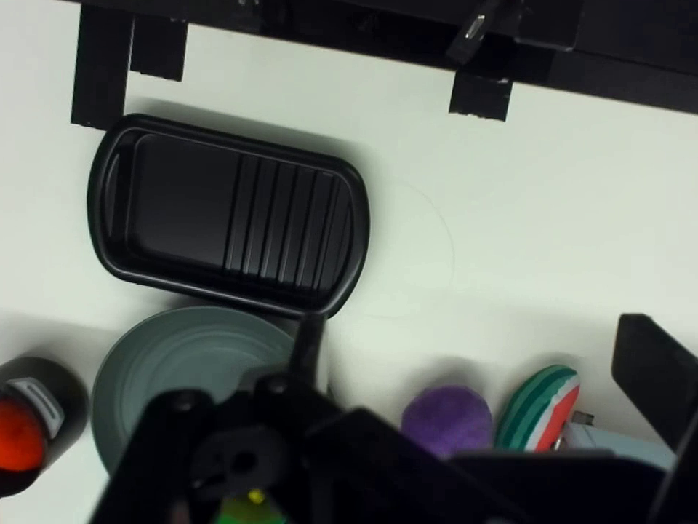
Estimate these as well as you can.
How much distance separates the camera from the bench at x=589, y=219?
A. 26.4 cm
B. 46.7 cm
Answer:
B
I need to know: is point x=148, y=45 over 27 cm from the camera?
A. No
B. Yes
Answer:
B
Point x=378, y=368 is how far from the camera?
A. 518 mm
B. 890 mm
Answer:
A
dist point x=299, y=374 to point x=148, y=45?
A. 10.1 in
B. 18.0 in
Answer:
B
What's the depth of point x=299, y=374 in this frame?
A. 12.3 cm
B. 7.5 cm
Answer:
A
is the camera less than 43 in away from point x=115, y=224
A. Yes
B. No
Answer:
A
